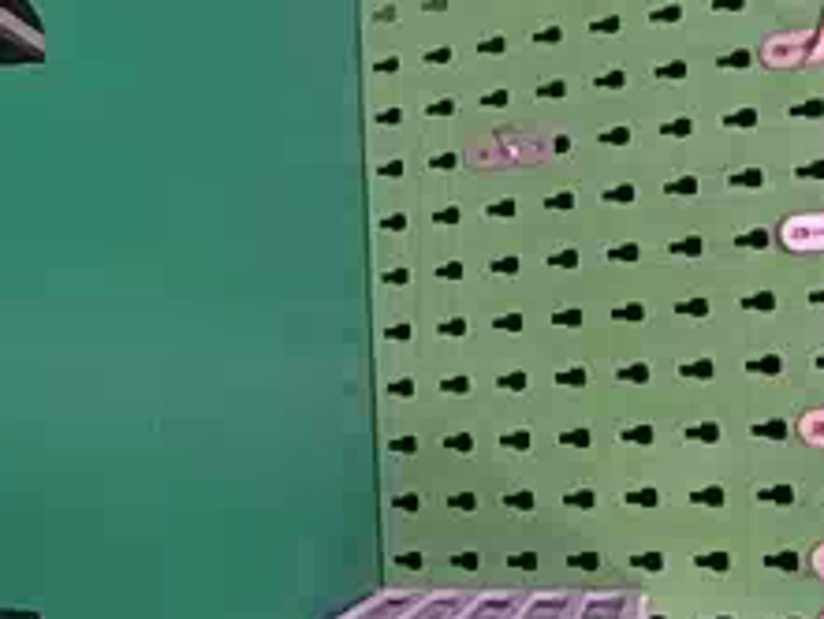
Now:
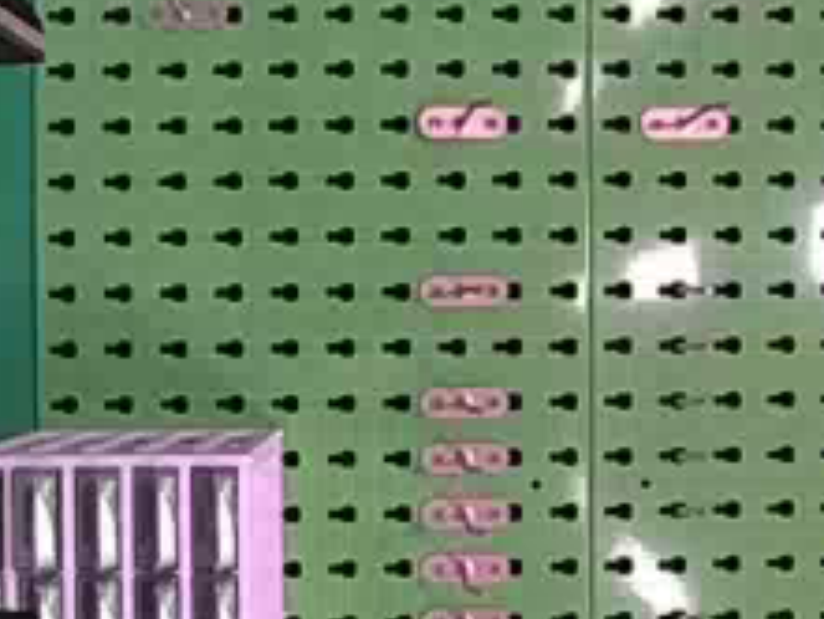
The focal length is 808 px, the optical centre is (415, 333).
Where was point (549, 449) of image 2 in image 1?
out of view
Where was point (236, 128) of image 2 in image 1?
[572, 261]
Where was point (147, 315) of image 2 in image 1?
[488, 464]
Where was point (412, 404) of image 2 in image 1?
[800, 562]
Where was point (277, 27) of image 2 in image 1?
[609, 151]
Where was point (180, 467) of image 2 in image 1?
out of view
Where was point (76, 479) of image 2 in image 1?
out of view
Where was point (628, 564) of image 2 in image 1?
out of view
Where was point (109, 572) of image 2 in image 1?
out of view
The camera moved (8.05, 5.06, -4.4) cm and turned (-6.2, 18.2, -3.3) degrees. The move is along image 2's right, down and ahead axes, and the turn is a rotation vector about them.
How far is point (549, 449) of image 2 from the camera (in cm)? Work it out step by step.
Match in image 1: out of view, so can't triangulate
Depth by eye ≈ 72.7 cm
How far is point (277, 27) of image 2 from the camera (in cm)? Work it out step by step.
Match in image 1: (609, 151)
Lens distortion: small
Corrected for the turn = (609, 151) rotated by (6.2, -18.2, 3.3) degrees = (363, 66)
Shift in x = 363 − 277 = 86 px
Pixels from centre = 363 − 415 = -52 px
Depth = (focal length × move right − pixels from centre × move ahead) ÷ shift = (808 × 8.05 − (-52) × (-4.4)) ÷ 86 = (6504.4 − 228.8) ÷ 86 = 6275.6 ÷ 86 = 73.0 cm
